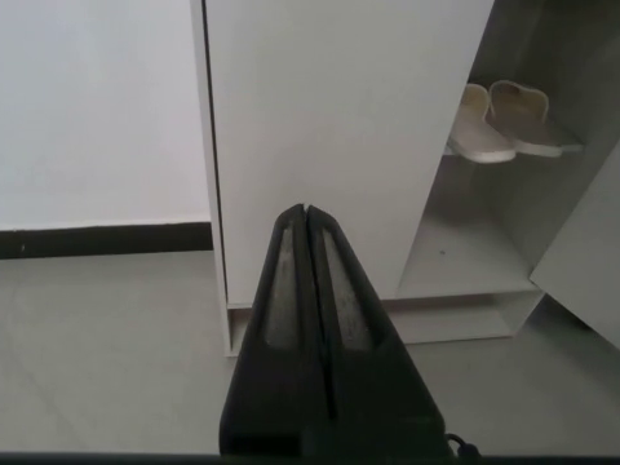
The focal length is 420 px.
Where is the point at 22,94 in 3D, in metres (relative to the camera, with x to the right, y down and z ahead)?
(-0.415, -0.199, 0.579)

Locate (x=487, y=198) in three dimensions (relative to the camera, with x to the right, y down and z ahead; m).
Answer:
(0.315, -0.061, 0.791)

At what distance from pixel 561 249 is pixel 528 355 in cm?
22.6

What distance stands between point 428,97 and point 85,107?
19.30 inches

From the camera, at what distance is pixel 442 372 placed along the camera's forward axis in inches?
27.21

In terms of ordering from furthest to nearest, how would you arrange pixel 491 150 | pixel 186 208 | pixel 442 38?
pixel 186 208 > pixel 491 150 > pixel 442 38

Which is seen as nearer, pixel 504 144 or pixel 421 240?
pixel 504 144

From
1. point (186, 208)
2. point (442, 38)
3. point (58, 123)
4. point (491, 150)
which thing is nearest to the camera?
point (442, 38)

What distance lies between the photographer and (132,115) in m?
0.63

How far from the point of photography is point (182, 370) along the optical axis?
0.64 meters

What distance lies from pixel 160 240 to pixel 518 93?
625mm

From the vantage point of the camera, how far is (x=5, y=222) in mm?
705

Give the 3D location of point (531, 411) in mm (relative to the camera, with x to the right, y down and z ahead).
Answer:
(332, 270, 666)

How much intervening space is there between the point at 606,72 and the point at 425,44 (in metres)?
0.31

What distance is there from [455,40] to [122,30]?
428 millimetres

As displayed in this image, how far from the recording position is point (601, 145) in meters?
0.55

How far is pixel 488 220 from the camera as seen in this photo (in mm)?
764

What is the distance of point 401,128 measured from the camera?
1.370 feet

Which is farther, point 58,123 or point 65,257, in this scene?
point 65,257

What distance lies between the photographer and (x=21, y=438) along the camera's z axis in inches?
21.49

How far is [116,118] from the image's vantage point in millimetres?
625

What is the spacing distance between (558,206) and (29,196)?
0.82m

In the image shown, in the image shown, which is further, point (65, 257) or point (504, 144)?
point (65, 257)
